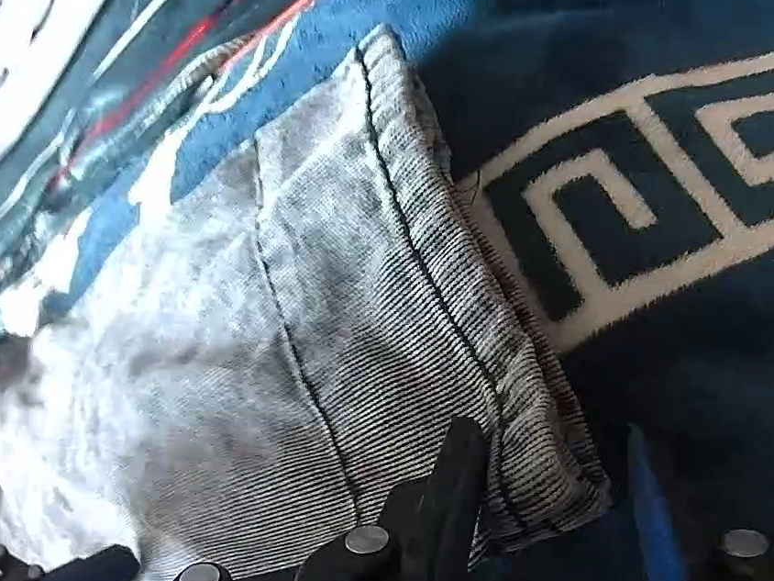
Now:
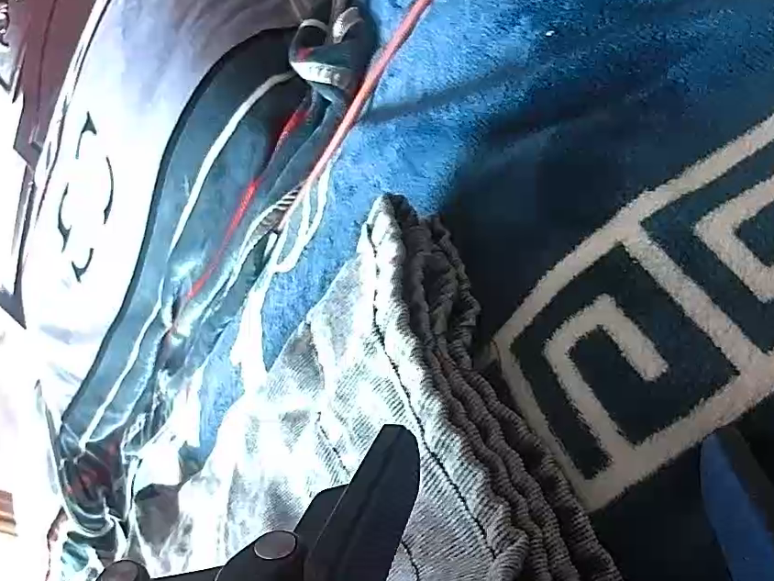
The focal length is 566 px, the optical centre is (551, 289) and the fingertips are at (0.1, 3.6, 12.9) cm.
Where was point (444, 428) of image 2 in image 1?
[448, 220]
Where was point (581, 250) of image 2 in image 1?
[582, 109]
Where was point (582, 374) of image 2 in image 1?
[565, 216]
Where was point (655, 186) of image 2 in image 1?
[661, 74]
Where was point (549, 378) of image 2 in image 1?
[527, 218]
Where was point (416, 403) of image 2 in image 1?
[407, 197]
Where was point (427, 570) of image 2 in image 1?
[344, 407]
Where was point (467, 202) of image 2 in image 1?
[456, 59]
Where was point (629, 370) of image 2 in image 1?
[617, 216]
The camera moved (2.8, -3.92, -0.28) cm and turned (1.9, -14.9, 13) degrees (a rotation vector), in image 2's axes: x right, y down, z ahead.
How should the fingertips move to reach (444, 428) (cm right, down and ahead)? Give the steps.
Same point in image 1: (448, 220)
Lens distortion: small
With the camera's turn undone = (448, 220) rotated by (-1.9, 14.9, -13) degrees = (585, 248)
Parallax in y = 248 − 428 = -180 px
Pixels from centre = 248 − 289 = -41 px
Depth = (focal length × move down − pixels from centre × move ahead) / parallax = (566 × (-3.92) − (-41) × (-0.28)) / (-180) = (-2218.72 − 11.48) / (-180) = -2230.2 / (-180) = 12.4 cm
Right of the camera ≈ -2.4 cm
Down from the camera ≈ 3.2 cm
From the fingertips = (right, down, depth) − fingertips = (-2.4, 3.2, 12.4) − (0.1, 3.6, 12.9) = (-2.5, -0.4, -0.5) cm
Between the fingers? maybe
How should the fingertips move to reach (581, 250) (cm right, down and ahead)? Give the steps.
Same point in image 1: (582, 109)
Lens distortion: small
With the camera's turn undone = (582, 109) rotated by (-1.9, 14.9, -13) degrees = (691, 103)
Parallax in y = 103 − 250 = -147 px
Pixels from centre = 103 − 289 = -186 px
Depth = (focal length × move down − pixels from centre × move ahead) / parallax = (566 × (-3.92) − (-186) × (-0.28)) / (-147) = (-2218.72 − 52.08) / (-147) = -2270.8 / (-147) = 15.4 cm
Right of the camera = (x − centre x) × depth / focal length = (581 − 551) × 15.4 / 566 = 0.8 cm
Down from the camera = (y − centre y) × depth / focal length = (250 − 289) × 15.4 / 566 = -1.1 cm
From the fingertips = (right, down, depth) − fingertips = (0.8, -1.1, 15.4) − (0.1, 3.6, 12.9) = (0.7, -4.7, 2.5) cm
Between the fingers? no
